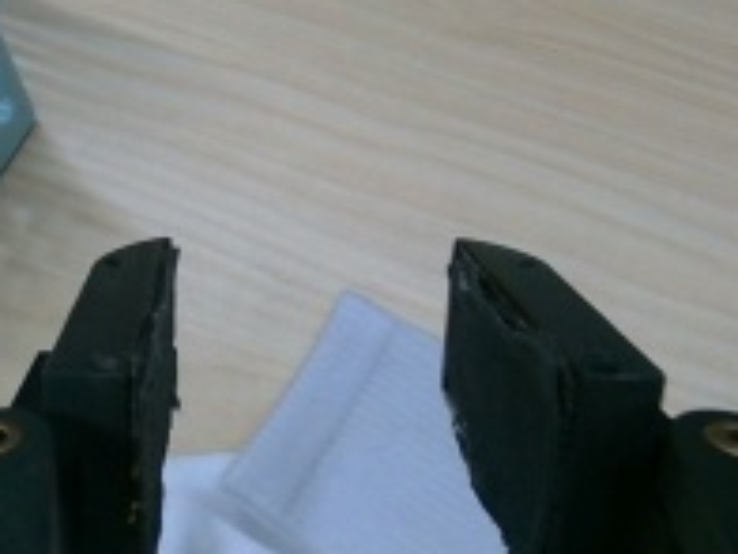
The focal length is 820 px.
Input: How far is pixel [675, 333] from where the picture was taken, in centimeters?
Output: 25.7 centimeters.
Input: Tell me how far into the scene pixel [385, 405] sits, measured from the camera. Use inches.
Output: 9.5 inches.
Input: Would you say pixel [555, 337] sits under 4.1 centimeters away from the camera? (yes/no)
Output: No.
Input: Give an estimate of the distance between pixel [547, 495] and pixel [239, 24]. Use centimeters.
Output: 25.2 centimeters.
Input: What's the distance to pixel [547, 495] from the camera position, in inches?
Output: 3.0 inches.
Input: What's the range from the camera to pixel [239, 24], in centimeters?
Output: 29.4 centimeters.
